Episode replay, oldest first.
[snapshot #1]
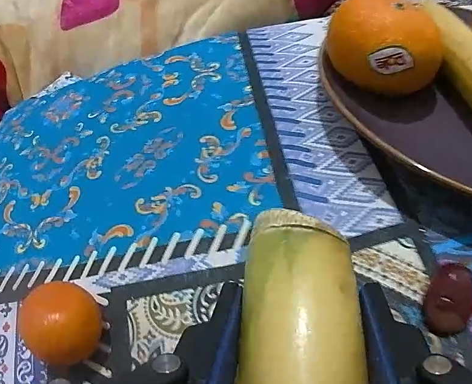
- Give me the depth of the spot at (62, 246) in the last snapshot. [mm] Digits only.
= 166
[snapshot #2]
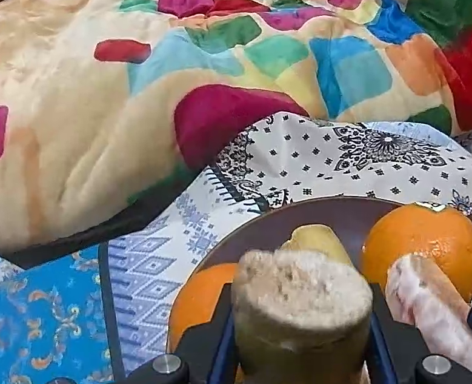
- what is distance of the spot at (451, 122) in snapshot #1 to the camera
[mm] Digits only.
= 168
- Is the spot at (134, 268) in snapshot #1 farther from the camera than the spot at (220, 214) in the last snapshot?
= no
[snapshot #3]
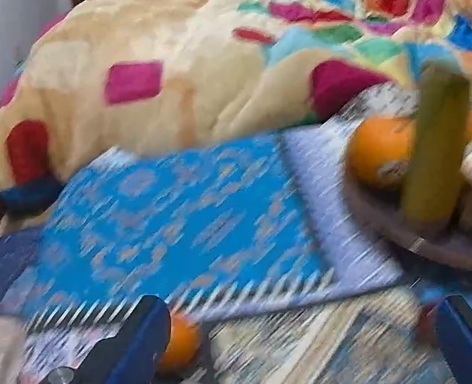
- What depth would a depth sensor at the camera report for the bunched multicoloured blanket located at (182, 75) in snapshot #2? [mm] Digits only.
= 389
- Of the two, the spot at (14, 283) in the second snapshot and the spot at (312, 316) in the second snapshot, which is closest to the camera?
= spot at (312, 316) in the second snapshot
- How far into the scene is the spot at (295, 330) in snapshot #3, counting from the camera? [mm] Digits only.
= 197
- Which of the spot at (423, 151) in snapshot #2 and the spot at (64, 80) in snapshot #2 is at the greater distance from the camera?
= spot at (64, 80) in snapshot #2
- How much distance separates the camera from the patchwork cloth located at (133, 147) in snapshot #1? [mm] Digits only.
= 200
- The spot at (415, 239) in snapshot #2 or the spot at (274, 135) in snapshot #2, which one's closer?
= spot at (415, 239) in snapshot #2
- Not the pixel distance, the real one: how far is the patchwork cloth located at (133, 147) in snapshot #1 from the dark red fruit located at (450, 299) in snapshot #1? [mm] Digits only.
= 170
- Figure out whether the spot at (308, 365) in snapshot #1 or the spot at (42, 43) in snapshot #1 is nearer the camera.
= spot at (308, 365) in snapshot #1
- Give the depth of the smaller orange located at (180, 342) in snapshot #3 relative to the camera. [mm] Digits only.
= 179
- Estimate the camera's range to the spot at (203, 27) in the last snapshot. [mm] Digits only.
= 694
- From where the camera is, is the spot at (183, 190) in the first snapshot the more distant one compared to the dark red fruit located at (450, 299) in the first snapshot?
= yes
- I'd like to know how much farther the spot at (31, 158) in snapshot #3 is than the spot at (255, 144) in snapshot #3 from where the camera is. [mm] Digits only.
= 215
